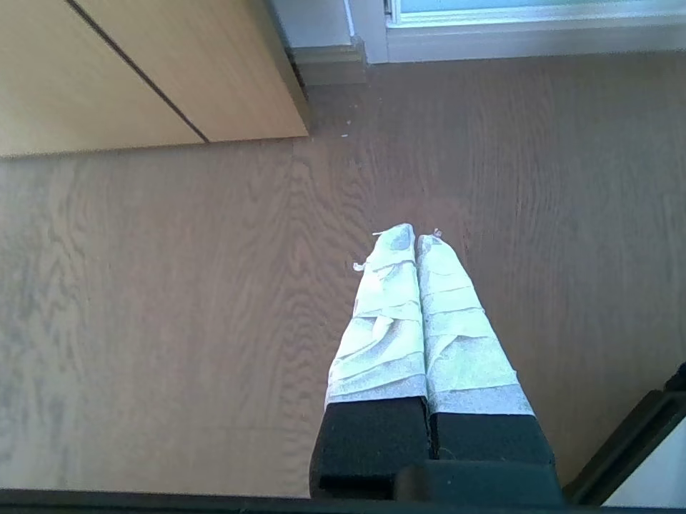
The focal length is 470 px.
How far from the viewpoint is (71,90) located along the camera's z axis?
568 millimetres

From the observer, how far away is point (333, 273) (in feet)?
2.140

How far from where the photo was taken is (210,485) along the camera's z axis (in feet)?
2.023

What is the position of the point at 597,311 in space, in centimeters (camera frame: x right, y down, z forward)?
(33.6, 7.2, 59.5)

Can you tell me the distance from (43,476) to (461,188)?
2.310 ft

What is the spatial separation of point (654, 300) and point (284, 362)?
0.500m

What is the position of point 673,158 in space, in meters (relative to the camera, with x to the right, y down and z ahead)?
(0.461, -0.138, 0.623)

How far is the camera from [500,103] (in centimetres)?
67.3

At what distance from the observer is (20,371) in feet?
2.243

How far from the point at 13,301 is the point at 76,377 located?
155 millimetres

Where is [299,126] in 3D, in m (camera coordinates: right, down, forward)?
(-0.061, -0.183, 0.655)

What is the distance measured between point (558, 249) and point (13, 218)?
806mm

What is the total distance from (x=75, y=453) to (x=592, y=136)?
0.848 meters

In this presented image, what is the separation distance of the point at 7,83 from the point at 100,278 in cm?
27.4

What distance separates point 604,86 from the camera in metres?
0.657

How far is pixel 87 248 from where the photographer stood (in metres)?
0.707

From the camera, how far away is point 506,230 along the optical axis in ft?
2.076

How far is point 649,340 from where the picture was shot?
57.9 centimetres
